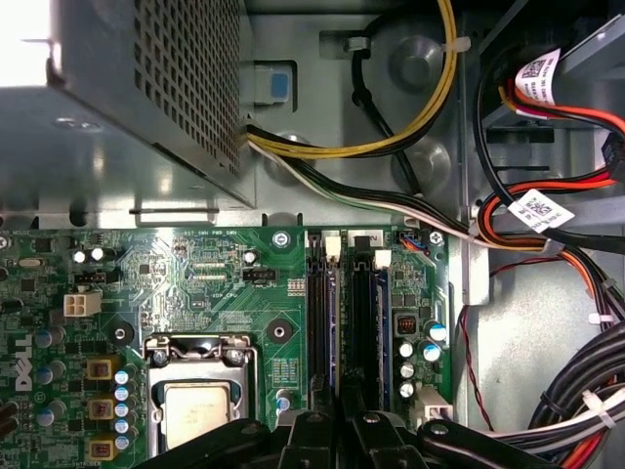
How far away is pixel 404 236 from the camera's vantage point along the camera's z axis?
7.07 inches

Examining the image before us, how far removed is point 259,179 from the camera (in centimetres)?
19.2

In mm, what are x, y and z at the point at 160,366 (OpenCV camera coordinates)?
(-69, 58, 177)

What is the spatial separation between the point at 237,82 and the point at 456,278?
13.5 cm

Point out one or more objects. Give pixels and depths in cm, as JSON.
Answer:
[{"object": "processor socket", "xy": [200, 392], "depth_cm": 17.5}]

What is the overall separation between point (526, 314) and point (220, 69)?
0.183m

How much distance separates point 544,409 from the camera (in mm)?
140

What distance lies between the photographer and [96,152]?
0.234ft

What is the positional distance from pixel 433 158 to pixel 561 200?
0.228 feet

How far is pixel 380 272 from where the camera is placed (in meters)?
0.165

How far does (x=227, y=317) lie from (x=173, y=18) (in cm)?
13.1

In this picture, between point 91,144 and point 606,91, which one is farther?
point 606,91

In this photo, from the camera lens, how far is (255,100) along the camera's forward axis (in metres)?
0.192

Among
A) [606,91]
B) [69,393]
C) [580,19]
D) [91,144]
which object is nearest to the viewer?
[91,144]

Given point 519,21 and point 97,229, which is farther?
point 97,229

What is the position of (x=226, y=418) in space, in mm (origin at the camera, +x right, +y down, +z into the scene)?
(-39, 81, 175)

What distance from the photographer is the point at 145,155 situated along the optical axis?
0.074 m

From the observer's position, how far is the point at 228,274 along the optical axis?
18.2cm
